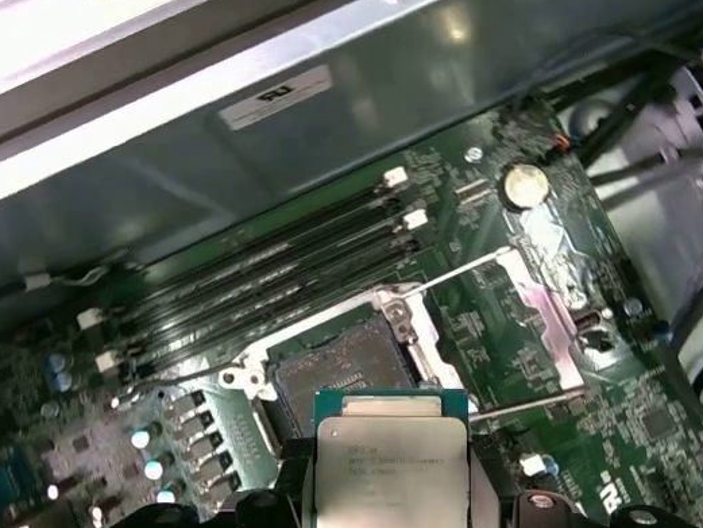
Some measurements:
Operator: How far into the scene is the cpu located at (390, 486), counting from the camera? Answer in a sentence.
Robot: I'd estimate 15.0 centimeters.
Operator: Tell me: the point at (418, 34) or the point at (309, 377), which is nearer the camera? Answer in a sentence.
Robot: I'd say the point at (418, 34).
Operator: Estimate how far from the lens the point at (26, 149) is. Tell me briefly.
Robot: 10.1 centimeters.
Operator: Of the point at (177, 180) and the point at (404, 191), which has the smaller depth? Tell me briefly.
Robot: The point at (177, 180).
Operator: What distance separates the point at (493, 228) from the camera? Answer in a sentence.
Robot: The depth is 24.7 centimeters.
Operator: How far from the point at (26, 149) is the cpu located at (390, 486)? Tell me briefly.
Robot: roughly 12.1 centimeters
Operator: How far into the scene is the point at (699, 181), counting from the camera? Tell me briefly.
Robot: Maybe 25.7 centimeters.
Operator: The point at (418, 34) to the point at (404, 191), how far? Tell me briefly.
Robot: Estimated: 9.7 centimeters.
